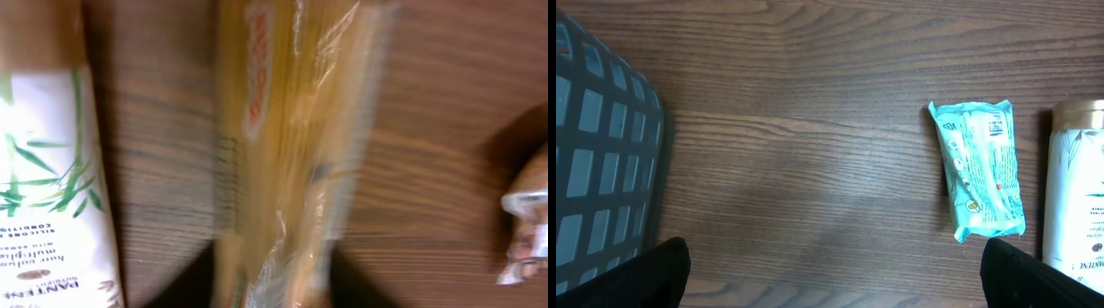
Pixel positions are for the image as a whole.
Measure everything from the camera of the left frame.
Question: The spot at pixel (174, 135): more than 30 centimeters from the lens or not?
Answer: No

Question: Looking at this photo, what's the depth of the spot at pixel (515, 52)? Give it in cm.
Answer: Close to 16.7 centimeters.

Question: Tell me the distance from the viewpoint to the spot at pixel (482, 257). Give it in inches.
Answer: Approximately 9.4 inches.

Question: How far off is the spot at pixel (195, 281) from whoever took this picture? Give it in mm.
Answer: It's 64 millimeters away.

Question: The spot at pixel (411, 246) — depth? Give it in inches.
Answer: That's 8.6 inches.

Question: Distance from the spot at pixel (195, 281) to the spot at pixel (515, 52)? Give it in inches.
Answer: Around 8.5 inches, point to point.

